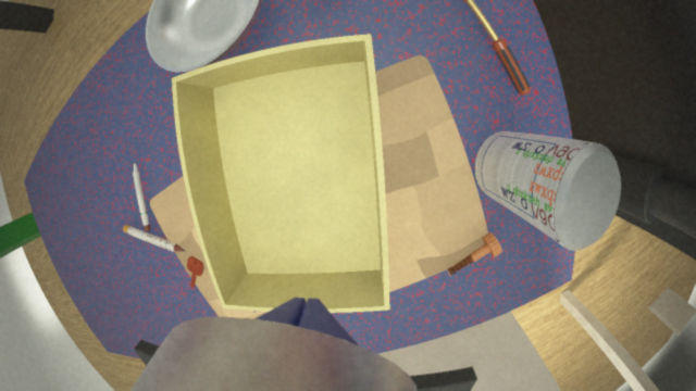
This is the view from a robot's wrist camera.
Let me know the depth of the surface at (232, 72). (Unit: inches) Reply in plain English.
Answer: I'd say 6.7 inches.
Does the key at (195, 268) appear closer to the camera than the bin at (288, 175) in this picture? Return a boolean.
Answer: False
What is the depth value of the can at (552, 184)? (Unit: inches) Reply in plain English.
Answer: Approximately 4.3 inches.
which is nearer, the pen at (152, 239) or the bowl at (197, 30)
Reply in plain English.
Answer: Should be the bowl.
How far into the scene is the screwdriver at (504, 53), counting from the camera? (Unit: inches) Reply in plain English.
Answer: The screwdriver at (504, 53) sits about 7.0 inches away.
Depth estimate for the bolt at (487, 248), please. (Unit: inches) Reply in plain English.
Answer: It's 8.8 inches away.
